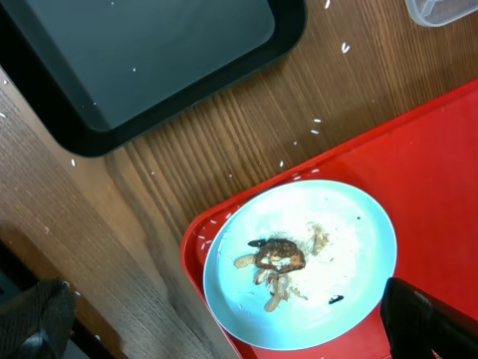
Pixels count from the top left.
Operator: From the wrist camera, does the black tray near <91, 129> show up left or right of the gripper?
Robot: left
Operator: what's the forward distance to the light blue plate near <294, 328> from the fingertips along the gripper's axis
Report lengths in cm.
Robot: 16.3
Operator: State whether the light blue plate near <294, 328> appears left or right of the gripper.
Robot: right
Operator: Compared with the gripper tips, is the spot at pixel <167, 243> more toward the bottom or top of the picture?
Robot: top
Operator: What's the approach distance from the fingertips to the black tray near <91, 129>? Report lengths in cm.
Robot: 17.2
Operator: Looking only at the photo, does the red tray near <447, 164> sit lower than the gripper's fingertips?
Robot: no
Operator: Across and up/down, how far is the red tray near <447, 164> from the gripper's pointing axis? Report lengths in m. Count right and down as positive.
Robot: (0.209, 0.048)
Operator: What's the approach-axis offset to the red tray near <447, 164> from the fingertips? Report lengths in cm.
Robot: 21.0
